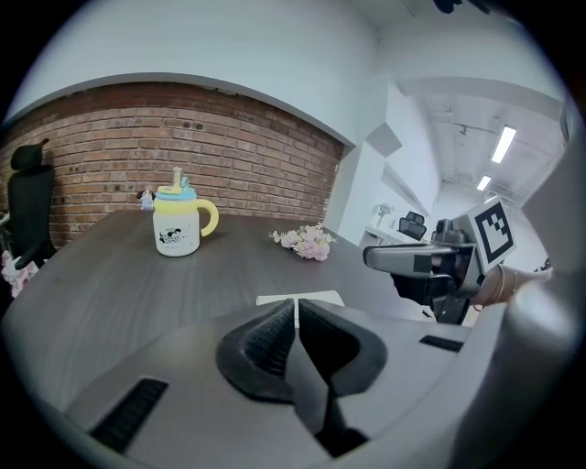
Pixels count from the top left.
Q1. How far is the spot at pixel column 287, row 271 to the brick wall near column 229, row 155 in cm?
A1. approximately 72.2cm

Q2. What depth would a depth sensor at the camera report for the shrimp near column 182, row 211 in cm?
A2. I don't see the shrimp anywhere in the frame.

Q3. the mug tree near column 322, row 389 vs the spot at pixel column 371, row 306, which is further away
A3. The camera can't see the mug tree from here.

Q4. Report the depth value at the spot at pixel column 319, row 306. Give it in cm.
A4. approximately 9.4cm

